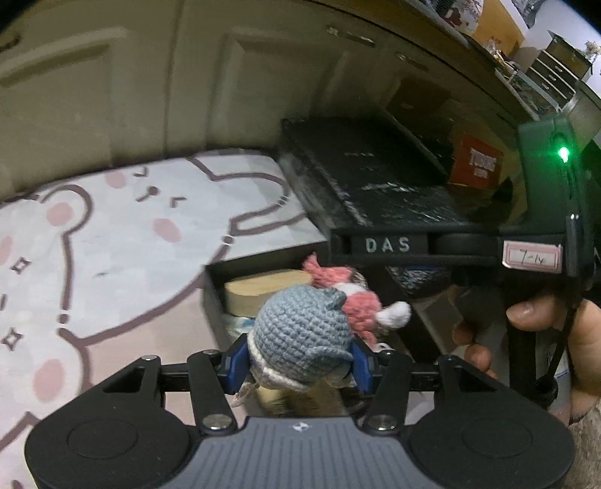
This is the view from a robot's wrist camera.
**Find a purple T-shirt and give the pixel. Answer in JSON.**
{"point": null}

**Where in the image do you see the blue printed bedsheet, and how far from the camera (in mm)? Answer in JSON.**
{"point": null, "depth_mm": null}

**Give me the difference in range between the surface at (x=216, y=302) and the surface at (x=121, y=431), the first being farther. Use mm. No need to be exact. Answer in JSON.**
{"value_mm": 198}

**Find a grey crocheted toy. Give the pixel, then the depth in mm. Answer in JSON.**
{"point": [301, 335], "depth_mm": 111}

